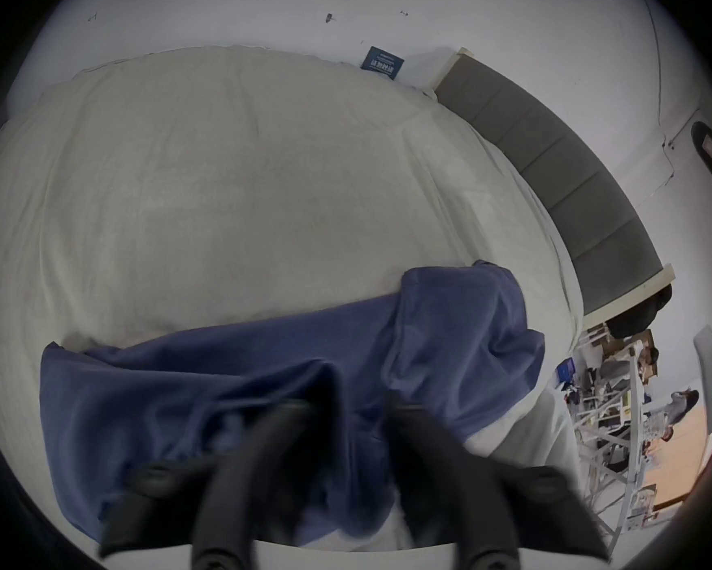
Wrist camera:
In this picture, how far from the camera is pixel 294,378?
118mm

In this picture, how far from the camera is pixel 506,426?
206mm

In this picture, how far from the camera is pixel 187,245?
138mm

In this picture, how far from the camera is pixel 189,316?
122mm

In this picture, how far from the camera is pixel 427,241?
254mm

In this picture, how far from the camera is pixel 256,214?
173mm

